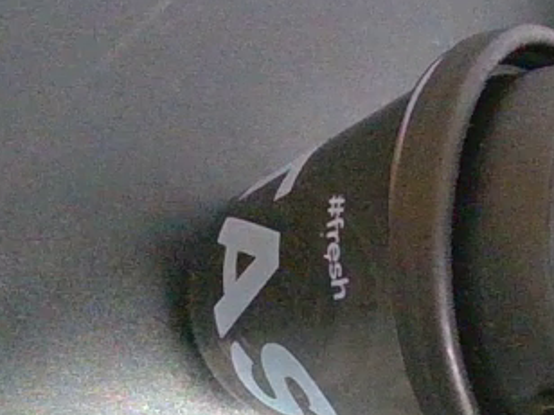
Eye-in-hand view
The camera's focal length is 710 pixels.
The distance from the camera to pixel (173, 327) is 0.186 meters.
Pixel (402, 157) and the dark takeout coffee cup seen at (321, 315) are 0.032 meters apart.
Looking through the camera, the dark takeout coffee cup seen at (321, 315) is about 0.124 meters away.
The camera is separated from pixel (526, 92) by 0.115 meters.
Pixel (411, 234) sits 0.106 meters from the camera.
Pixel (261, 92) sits 0.218 meters from the camera.
